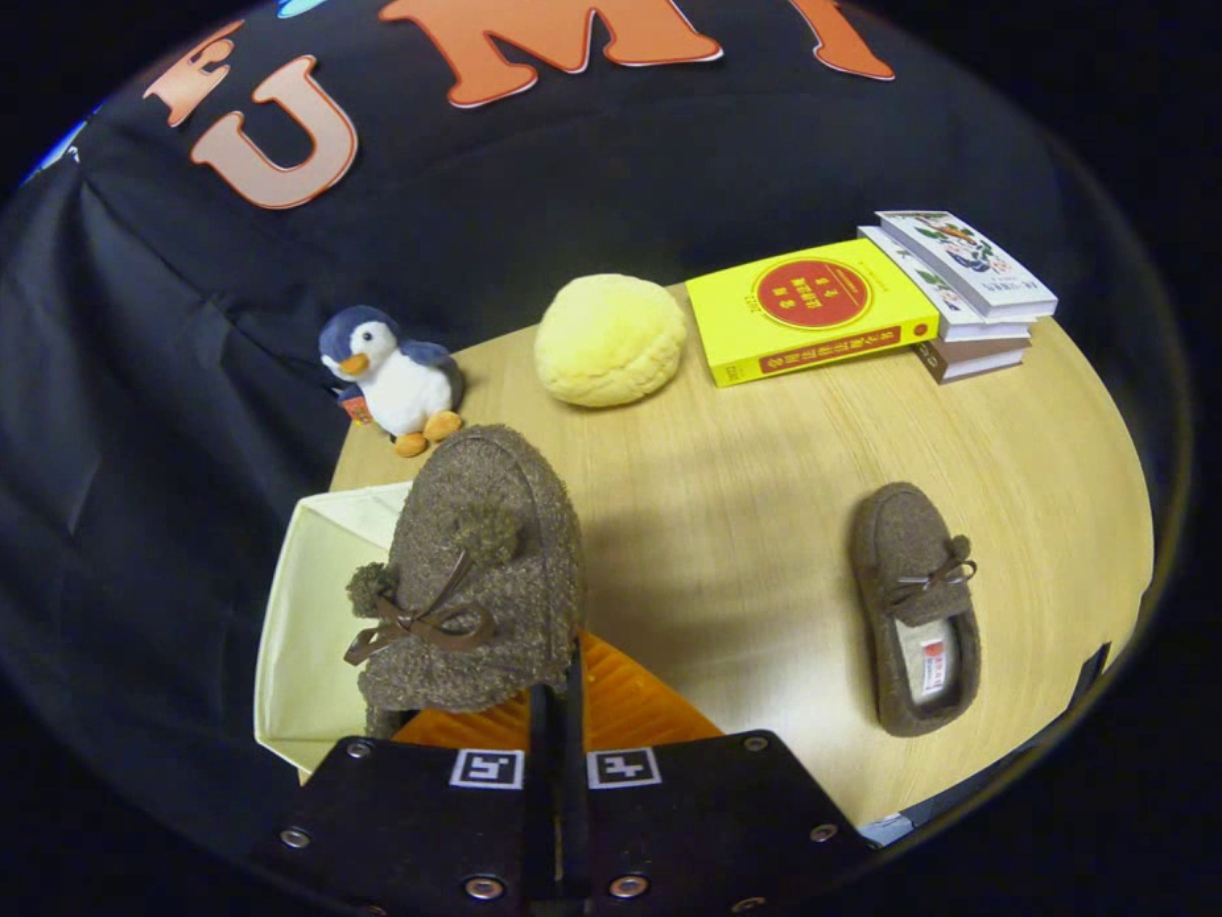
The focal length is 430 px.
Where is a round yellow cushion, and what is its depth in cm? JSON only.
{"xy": [610, 339], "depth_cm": 39.1}
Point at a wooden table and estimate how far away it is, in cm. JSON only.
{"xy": [744, 495], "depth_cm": 36.3}
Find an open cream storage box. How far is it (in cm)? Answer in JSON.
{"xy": [316, 614], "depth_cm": 30.9}
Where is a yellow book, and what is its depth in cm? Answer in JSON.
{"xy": [808, 310], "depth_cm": 37.8}
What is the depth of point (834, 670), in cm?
24.4
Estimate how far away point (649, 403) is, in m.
0.459
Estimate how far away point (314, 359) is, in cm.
80.2
